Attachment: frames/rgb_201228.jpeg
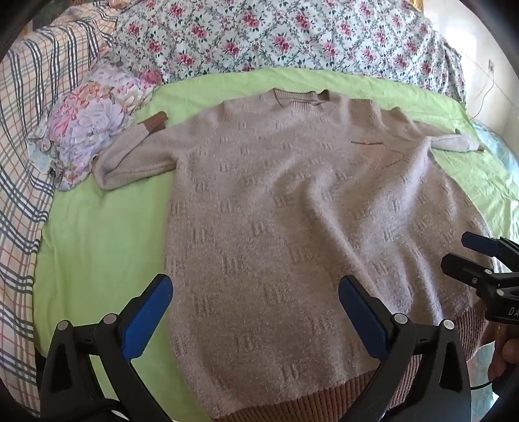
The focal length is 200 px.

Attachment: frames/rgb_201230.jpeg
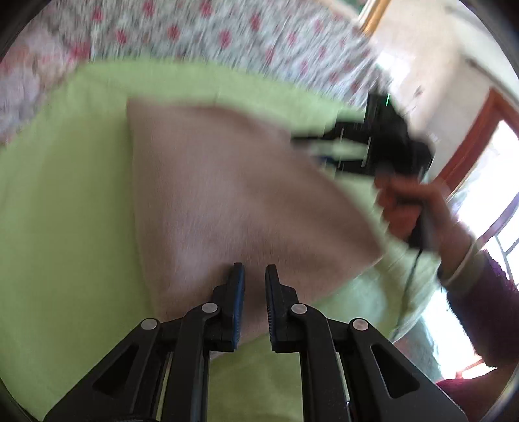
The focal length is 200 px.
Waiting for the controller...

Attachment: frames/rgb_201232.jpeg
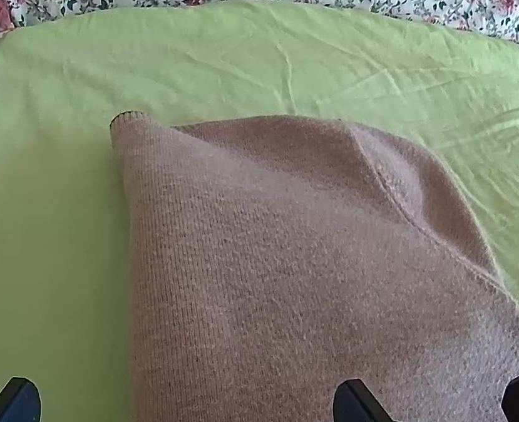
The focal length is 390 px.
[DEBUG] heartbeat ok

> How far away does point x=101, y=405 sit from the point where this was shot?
17.4cm.
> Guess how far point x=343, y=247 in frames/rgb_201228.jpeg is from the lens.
19.1cm.
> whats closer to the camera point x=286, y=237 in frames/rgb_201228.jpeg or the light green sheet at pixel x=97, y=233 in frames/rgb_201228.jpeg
Point x=286, y=237 in frames/rgb_201228.jpeg.
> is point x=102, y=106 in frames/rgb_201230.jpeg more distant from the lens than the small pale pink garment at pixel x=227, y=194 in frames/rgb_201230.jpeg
Yes.
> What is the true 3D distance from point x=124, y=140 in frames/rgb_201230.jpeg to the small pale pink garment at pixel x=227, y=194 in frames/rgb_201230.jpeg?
17.6cm.
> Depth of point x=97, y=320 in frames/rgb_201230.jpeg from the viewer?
9.2cm.
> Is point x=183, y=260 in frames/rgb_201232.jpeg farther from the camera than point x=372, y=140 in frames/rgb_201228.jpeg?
No.
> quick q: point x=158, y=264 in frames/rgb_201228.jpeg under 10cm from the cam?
No.
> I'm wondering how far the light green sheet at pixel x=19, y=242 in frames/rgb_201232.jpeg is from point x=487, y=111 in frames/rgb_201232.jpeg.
52.9cm.
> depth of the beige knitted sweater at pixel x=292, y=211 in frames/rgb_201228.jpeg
23.1cm.
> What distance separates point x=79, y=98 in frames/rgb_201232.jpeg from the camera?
35.8cm.
